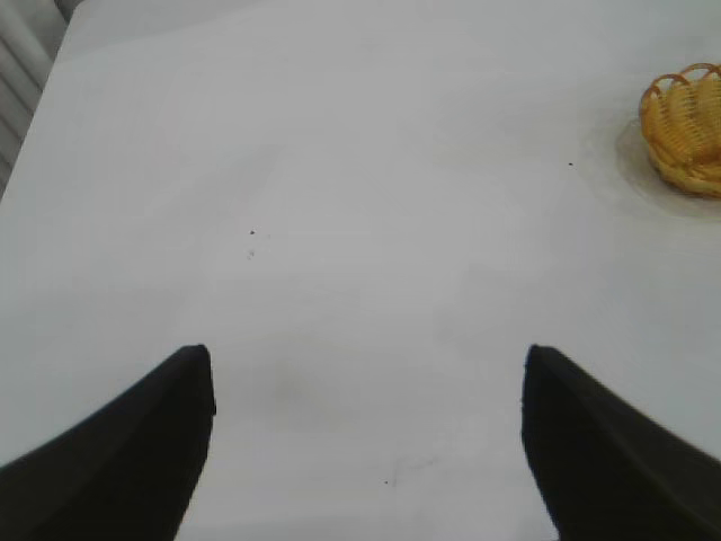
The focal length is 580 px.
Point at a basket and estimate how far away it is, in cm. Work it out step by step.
Position in the image: (679, 109)
Edges: (680, 72), (680, 189)
Apparent size = 189 − 72 = 117 px
Physical size ≈ 9.2 cm
Distance from the camera = focal length × physical size / apparent size = 580 × 9.2 / 117 = 45.6 cm
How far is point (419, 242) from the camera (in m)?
0.426
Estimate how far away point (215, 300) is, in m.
0.404
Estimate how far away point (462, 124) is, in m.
0.497
